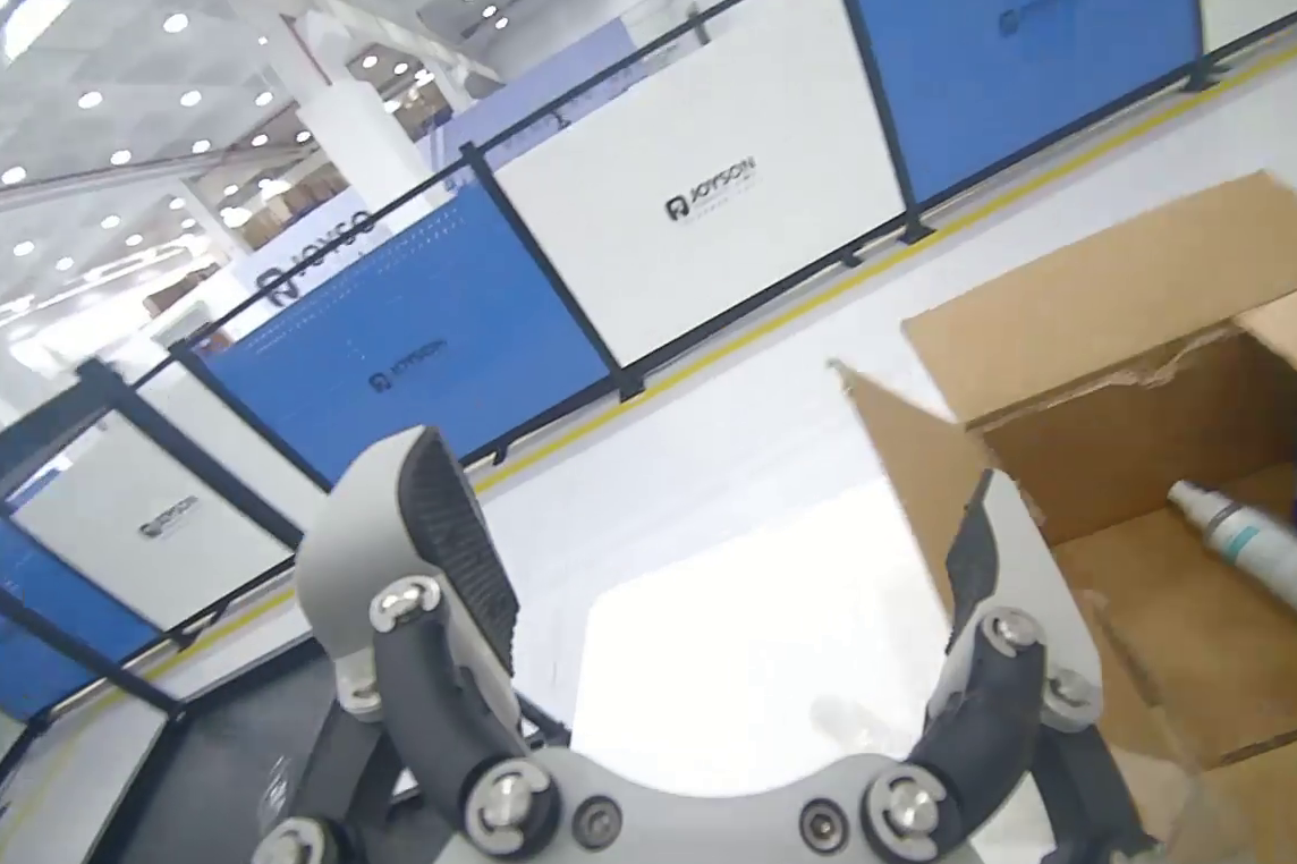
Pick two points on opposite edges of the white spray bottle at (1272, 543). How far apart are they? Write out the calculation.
True size ≈ 4.0 cm
Endpoints: (1250, 575), (1286, 525)
Size in the image = √((1286 − 1250)² + (575 − 525)²) = 62 px
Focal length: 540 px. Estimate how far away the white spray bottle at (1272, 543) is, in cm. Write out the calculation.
Depth = focal length × true size ÷ size in the image = 540 × 4.0 ÷ 62 = 34.8 cm
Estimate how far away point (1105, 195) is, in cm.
198.0
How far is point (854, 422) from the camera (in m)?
1.680
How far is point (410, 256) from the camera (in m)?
2.116
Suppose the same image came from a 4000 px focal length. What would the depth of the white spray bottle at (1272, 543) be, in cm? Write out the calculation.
Depth = focal length × true size ÷ size in the image = 4000 × 4.0 ÷ 62 = 258.1 cm
